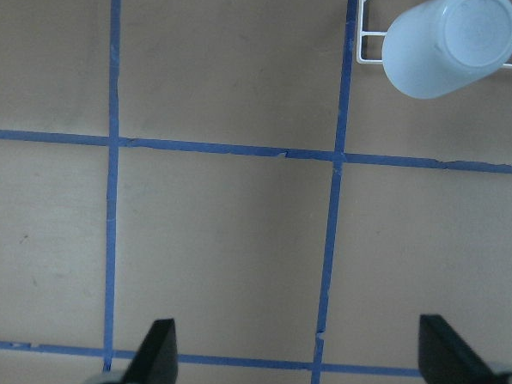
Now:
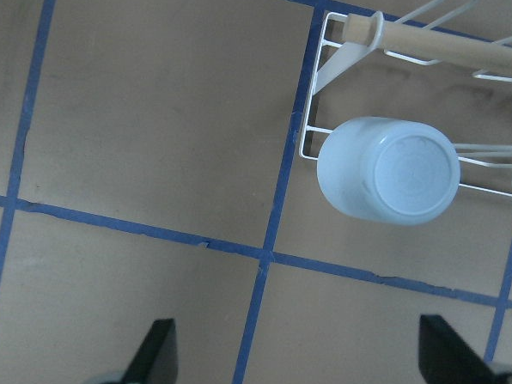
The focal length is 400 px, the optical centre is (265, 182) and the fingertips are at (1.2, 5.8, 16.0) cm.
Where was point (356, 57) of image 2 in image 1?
out of view
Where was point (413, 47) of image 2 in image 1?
out of view
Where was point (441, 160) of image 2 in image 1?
[501, 14]
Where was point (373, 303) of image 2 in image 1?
[439, 187]
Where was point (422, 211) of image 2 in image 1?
[489, 62]
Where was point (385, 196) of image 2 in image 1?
[456, 53]
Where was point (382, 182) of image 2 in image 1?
[452, 41]
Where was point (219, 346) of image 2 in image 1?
[307, 242]
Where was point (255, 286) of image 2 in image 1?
[332, 186]
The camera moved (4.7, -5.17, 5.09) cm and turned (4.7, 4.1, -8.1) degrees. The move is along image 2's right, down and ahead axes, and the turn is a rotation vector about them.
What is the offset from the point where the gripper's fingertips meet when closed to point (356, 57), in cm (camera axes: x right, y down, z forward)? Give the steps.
Match in image 1: out of view, so can't triangulate
Estimated depth ~ 22.7 cm
Right of the camera = (x - centre x) * depth / focal length = (356 - 265) * 22.7 / 400 = 5.2 cm
Down from the camera = (y - centre y) * depth / focal length = (57 - 182) * 22.7 / 400 = -7.1 cm
From the fingertips = (right, down, depth) - fingertips = (5.2, -7.1, 22.7) - (1.2, 5.8, 16.0) = (4.0, -12.9, 6.7) cm
Between the fingers? no
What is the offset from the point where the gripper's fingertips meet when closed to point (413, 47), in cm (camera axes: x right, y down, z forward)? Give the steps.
Match in image 1: out of view, so can't triangulate
Estimated depth ~ 20.0 cm
Right of the camera = (x - centre x) * depth / focal length = (413 - 265) * 20.0 / 400 = 7.4 cm
Down from the camera = (y - centre y) * depth / focal length = (47 - 182) * 20.0 / 400 = -6.8 cm
From the fingertips = (right, down, depth) - fingertips = (7.4, -6.8, 20.0) - (1.2, 5.8, 16.0) = (6.2, -12.6, 4.0) cm
Between the fingers? no
